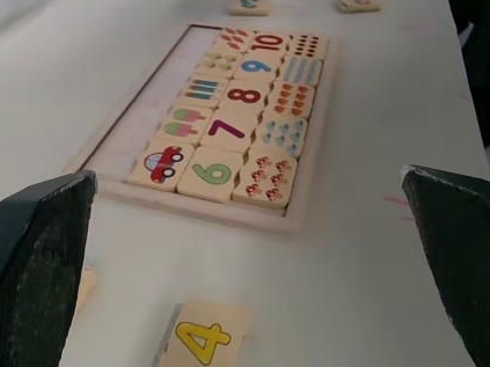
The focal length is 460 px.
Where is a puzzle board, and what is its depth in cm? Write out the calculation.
Pixel: (221, 108)
Edges: (123, 100), (321, 138)
Apparent span = sqrt((321 - 123)^2 + (138 - 100)^2) = 202 px
Physical span ≈ 12.9 cm
Depth = focal length * physical span / apparent span = 460 * 12.9 / 202 = 29.4 cm
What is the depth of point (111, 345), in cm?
17.7
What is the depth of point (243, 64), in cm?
32.9
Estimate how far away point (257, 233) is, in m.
0.22
